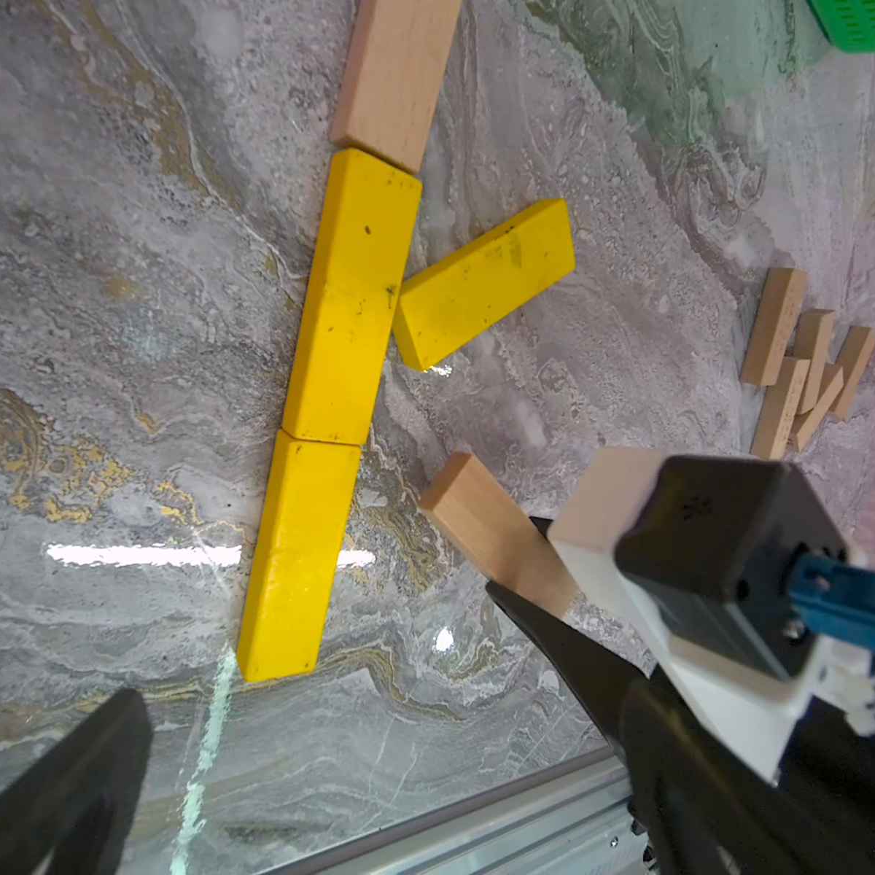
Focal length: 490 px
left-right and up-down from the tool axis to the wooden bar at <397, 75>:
3 mm to the right; 112 mm up
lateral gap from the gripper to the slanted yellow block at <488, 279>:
41 mm to the right
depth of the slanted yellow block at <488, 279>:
198 mm
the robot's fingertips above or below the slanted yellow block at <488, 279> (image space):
below
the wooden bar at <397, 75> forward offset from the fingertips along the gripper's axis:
125 mm
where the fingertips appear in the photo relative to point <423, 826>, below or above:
above
